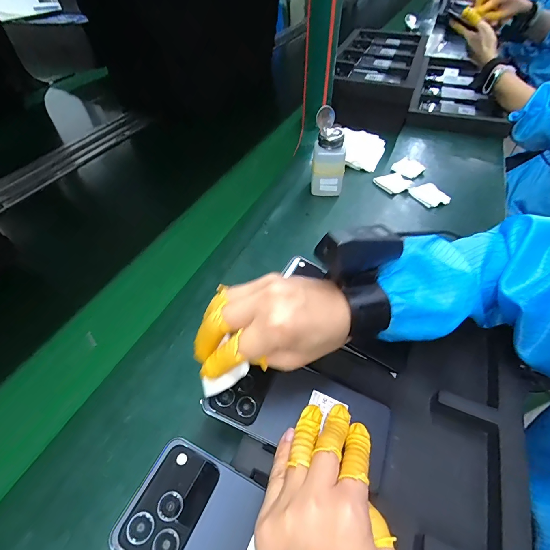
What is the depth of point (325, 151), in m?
0.509
